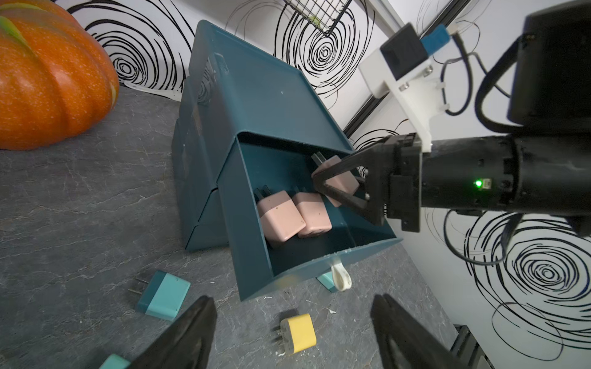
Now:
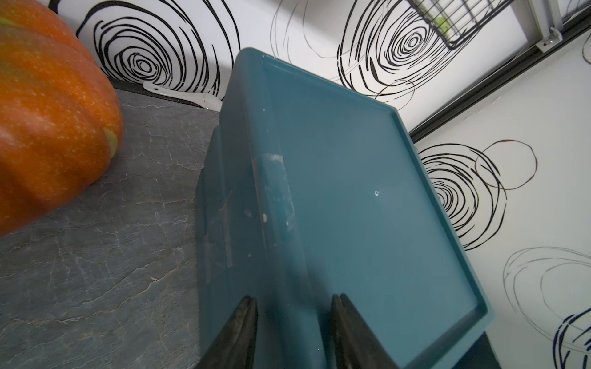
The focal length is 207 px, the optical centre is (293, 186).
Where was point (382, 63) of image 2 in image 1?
[307, 68]
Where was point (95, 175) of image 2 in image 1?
[102, 111]
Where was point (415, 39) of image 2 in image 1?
[326, 50]
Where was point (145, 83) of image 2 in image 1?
[125, 82]
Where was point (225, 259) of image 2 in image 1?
[198, 135]
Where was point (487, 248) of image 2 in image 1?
hidden
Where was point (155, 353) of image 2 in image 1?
[147, 240]
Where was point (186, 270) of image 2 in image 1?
[168, 195]
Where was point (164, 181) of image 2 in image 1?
[146, 140]
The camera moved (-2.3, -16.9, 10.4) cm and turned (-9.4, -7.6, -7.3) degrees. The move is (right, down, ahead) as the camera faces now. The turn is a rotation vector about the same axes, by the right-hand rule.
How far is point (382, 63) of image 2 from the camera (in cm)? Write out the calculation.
In image 1: (307, 68)
Lens distortion: small, but non-square pixels can throw off triangulation
Estimated depth ≈ 45.4 cm
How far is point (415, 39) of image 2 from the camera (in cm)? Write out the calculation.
In image 1: (326, 50)
Lens distortion: small, but non-square pixels can throw off triangulation
Estimated depth ≈ 42.2 cm
